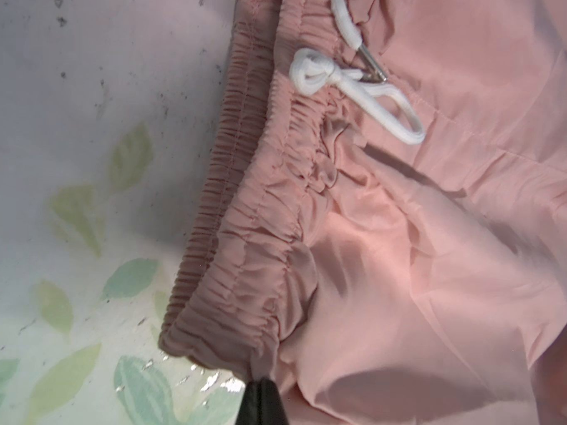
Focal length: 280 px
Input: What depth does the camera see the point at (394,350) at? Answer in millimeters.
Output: 188
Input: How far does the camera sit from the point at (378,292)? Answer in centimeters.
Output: 17.7
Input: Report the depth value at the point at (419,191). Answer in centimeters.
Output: 18.1
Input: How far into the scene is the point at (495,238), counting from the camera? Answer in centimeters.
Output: 21.3
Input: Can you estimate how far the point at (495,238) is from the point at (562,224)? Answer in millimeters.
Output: 112
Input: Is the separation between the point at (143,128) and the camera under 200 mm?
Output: yes
